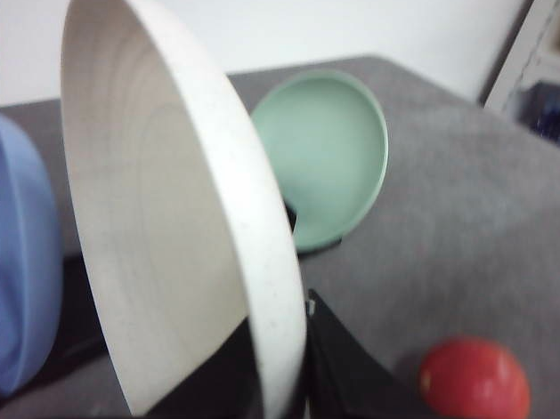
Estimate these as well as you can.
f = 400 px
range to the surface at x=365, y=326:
408 mm
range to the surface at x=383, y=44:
1034 mm
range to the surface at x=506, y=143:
752 mm
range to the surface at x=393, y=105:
818 mm
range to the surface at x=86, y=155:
214 mm
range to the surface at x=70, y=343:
340 mm
